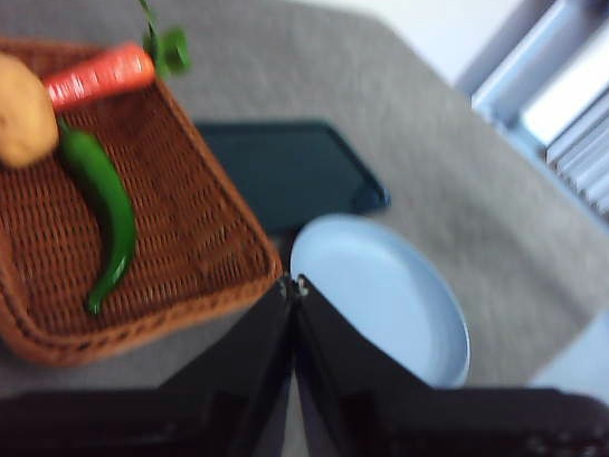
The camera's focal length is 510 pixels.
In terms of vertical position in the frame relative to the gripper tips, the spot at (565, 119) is further up.
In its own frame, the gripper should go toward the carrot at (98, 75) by 169mm left and 10mm up.
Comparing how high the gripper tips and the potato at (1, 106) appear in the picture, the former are lower.
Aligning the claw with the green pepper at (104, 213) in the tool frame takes 144mm left and 81mm down.
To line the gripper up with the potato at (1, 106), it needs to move 206mm left.
